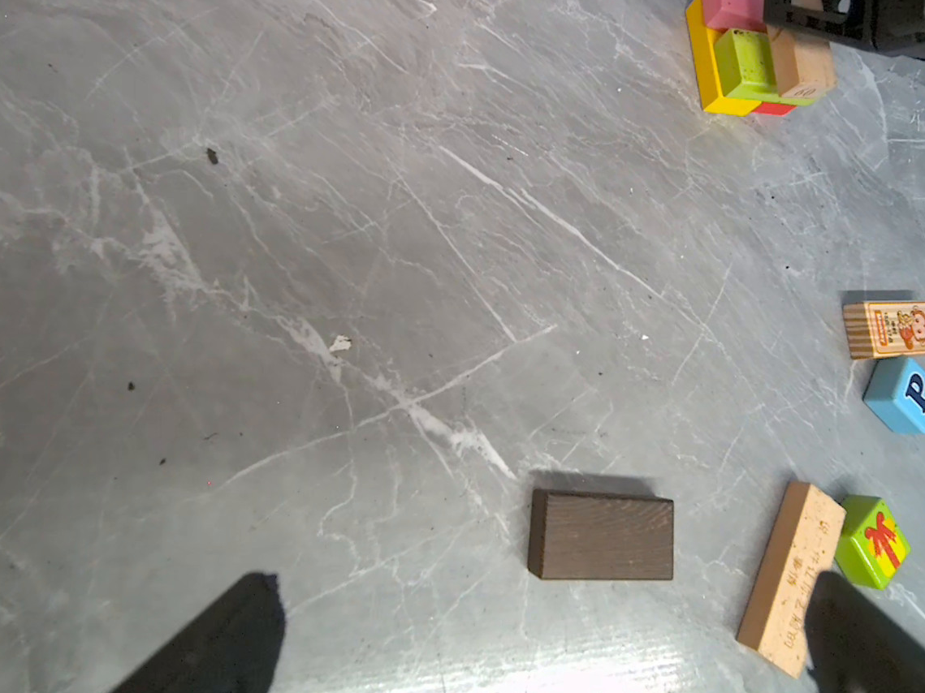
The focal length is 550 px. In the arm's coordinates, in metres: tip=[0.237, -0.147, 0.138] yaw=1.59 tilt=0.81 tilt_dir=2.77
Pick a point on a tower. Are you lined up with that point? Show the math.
Tower: pixel (741, 63)
Going straight down, the gripper lands at: (414, 522)
Gap right in the image ≈ 0.149 m
Gap up in the image ≈ 0.204 m
Image right, in the arm's axes = (cos(yaw), sin(yaw)) = (cos(1.59), sin(1.59)) = (-0.019, 1.000)
Image up, in the arm's axes = (-sin(yaw), cos(yaw)) = (-1.000, -0.019)
Move = gap right × image right + gap up × image up = 0.149 × (-0.019, 1.000) + 0.204 × (-1.000, -0.019) = (-0.207, 0.145) m
Target = tip + move = (0.237, -0.147) + (-0.207, 0.145) = (0.030, -0.002) m
Length of the move = √((-0.207)² + 0.145²) = 0.253 m
Lined up (within 0.02 m)? 0.253 ≥ 0.02, so no
